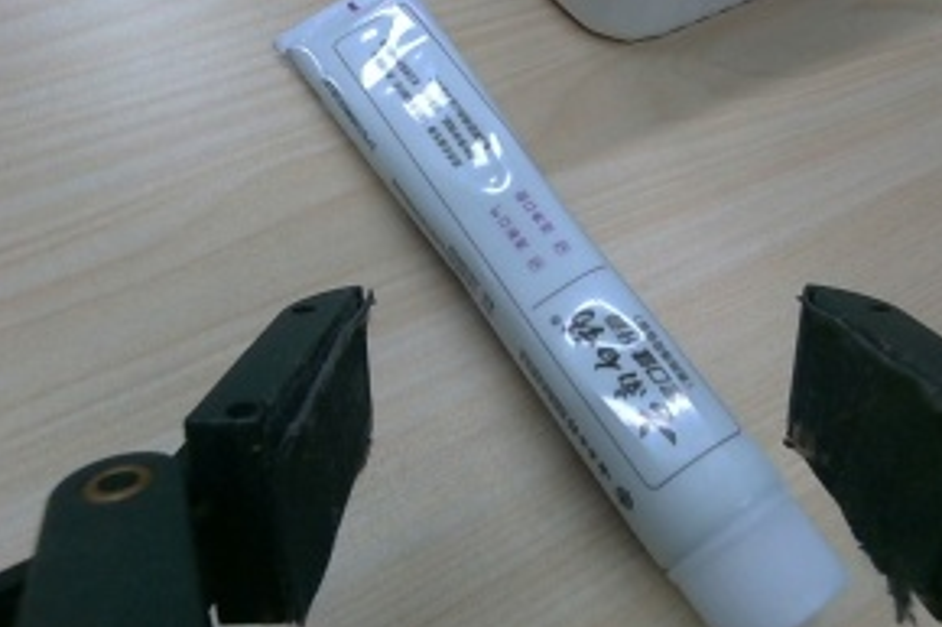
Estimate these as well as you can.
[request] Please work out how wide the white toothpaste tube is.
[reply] The width across the white toothpaste tube works out to 28mm.
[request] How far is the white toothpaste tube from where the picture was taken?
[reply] The depth of the white toothpaste tube is 132mm.
